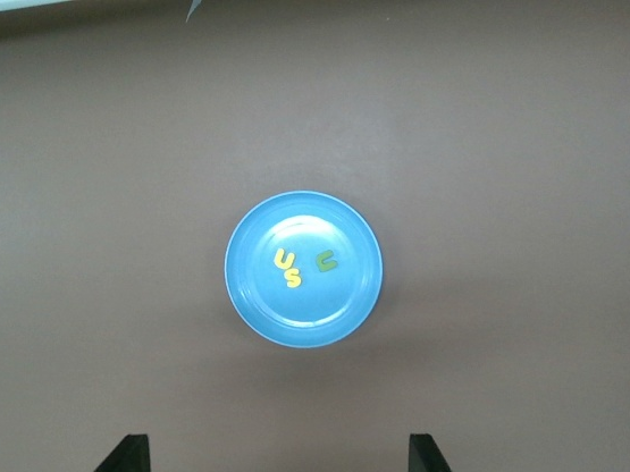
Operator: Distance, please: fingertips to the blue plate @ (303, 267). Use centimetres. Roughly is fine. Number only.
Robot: 41
